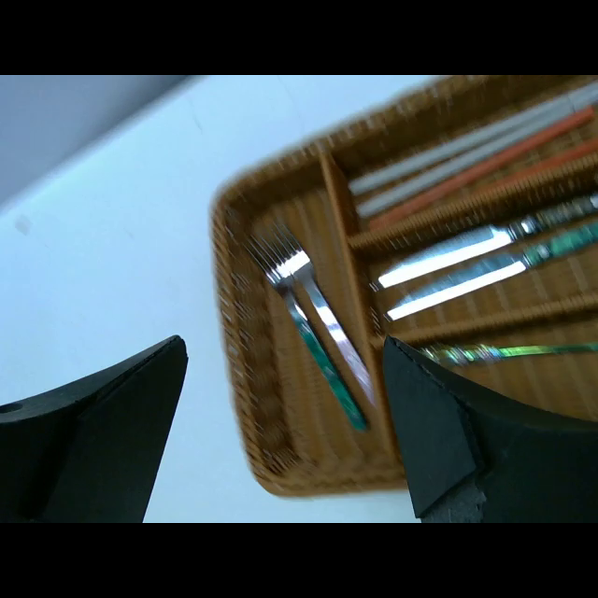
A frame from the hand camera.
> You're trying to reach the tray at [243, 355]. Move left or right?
Left
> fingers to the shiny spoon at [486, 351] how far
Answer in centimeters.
21.5 cm
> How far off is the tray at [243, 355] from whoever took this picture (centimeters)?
33.6 cm
